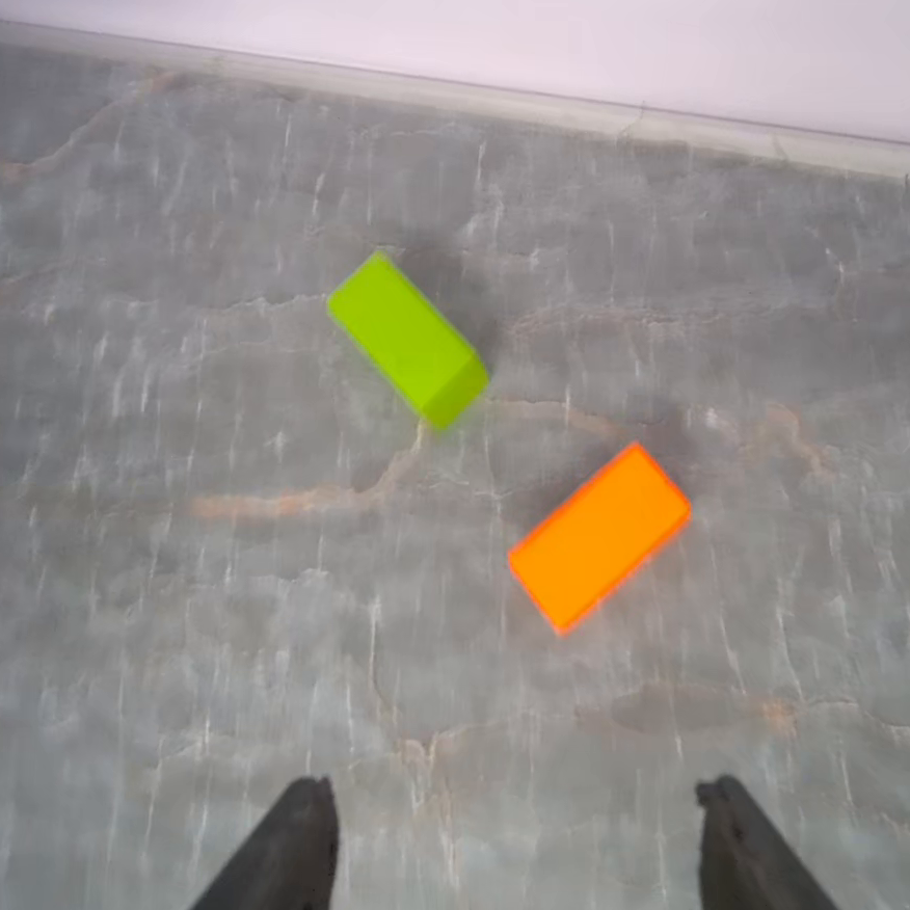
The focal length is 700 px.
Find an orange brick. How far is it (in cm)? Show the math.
Location: (622, 515)
Endpoints: (531, 596), (666, 477)
Apparent size = √((666 − 531)² + (596 − 477)²) = 180 px
Actual size ≈ 6.0 cm
Depth = focal length × actual size ÷ apparent size = 700 × 6.0 ÷ 180 = 23.3 cm
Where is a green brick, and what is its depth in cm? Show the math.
Location: (387, 317)
Endpoints: (349, 277), (467, 403)
Apparent size = √((467 − 349)² + (403 − 277)²) = 173 px
Actual size ≈ 6.6 cm
Depth = focal length × actual size ÷ apparent size = 700 × 6.6 ÷ 173 = 26.7 cm
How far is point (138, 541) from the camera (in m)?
0.294
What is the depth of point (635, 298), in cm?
29.5
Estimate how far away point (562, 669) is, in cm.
25.8
